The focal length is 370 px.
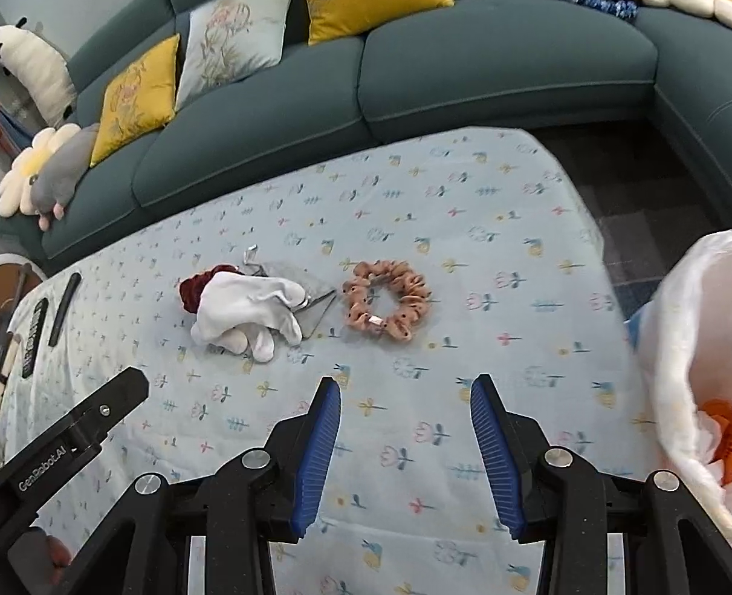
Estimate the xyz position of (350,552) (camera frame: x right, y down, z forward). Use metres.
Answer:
(-0.015, 0.174, 0.213)

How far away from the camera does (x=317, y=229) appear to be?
0.390 metres

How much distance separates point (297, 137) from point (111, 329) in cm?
55.9

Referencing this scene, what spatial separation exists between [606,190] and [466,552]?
943mm

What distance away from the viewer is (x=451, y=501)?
0.213 metres

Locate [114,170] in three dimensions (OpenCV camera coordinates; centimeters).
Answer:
(-83.5, -40.7, 97.6)

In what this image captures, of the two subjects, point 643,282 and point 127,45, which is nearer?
point 643,282

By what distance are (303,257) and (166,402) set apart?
8.26 inches

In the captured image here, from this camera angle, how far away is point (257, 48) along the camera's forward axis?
2.832 ft

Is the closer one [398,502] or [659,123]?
[398,502]

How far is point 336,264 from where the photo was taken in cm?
35.3

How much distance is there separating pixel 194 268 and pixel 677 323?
491 mm

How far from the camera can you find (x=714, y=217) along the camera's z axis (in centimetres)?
63.7

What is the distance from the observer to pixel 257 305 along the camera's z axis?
31.4 centimetres

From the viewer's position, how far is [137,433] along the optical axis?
32.9cm

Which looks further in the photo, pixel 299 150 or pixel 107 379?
pixel 299 150

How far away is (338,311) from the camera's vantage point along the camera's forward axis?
1.063 ft

